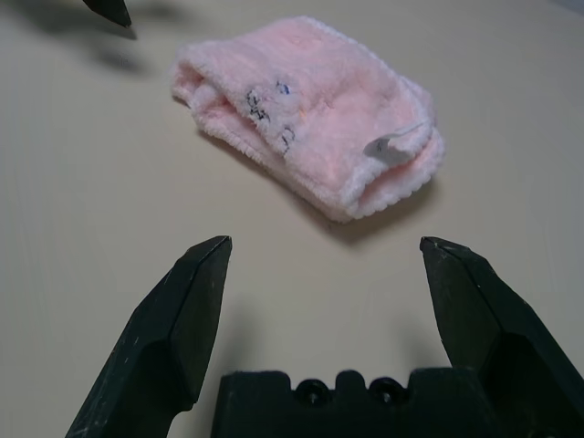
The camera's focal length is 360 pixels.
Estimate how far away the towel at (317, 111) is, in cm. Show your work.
Actual size ~ 16.3 cm
Opposite edges: (215, 41), (422, 184)
Size in pixels = sqrt((422 - 215)**2 + (184 - 41)**2) = 252 px
Depth = focal length * actual size / size in pixels = 360 * 16.3 / 252 = 23.3 cm
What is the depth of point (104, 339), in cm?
12.6
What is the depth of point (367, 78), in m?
0.241
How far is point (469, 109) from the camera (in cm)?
32.7
